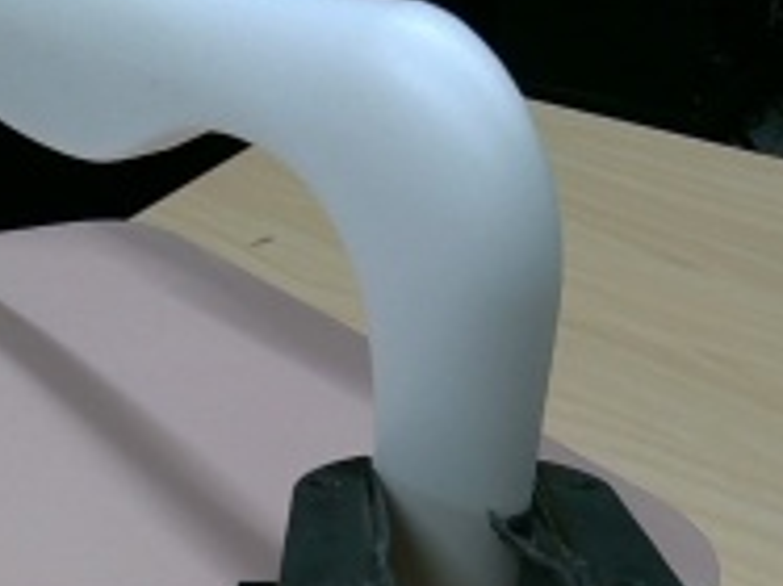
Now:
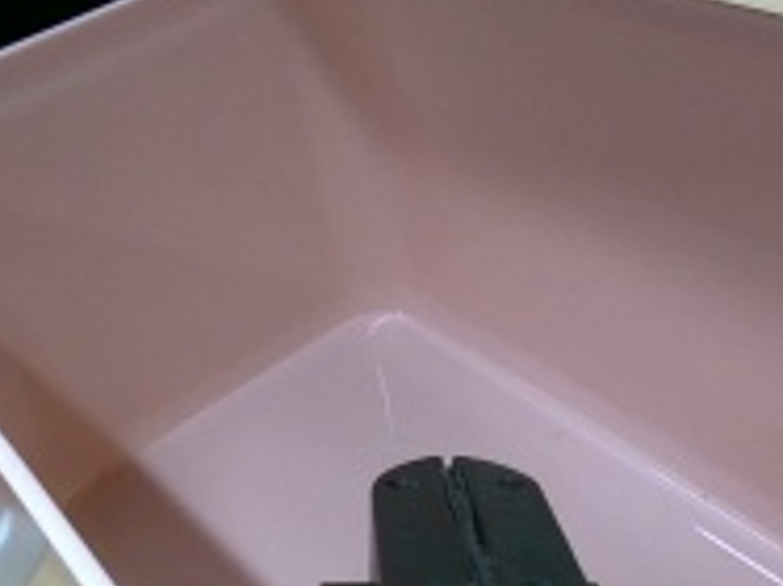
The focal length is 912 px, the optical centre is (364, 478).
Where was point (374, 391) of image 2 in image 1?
out of view
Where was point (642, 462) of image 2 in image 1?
out of view
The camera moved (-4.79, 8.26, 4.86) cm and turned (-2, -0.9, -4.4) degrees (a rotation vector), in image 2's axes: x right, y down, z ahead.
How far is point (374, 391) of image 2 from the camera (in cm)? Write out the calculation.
In image 1: out of view, so can't triangulate
Estimated depth ≈ 30.4 cm
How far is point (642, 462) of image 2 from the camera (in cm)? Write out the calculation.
In image 1: out of view, so can't triangulate
Estimated depth ≈ 26.6 cm
